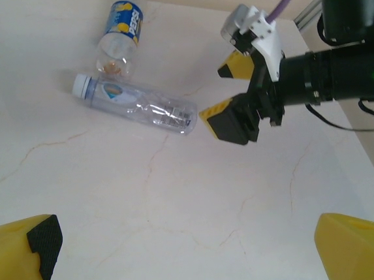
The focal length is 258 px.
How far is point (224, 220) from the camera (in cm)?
39.4
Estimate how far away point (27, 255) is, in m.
0.077
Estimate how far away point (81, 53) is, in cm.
41.5
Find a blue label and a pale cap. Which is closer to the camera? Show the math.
Blue label: pixel (122, 28), depth ≈ 39.2 cm
Pale cap: pixel (80, 86), depth ≈ 34.6 cm
Compare the depths: 34.6 < 39.2
Answer: pale cap
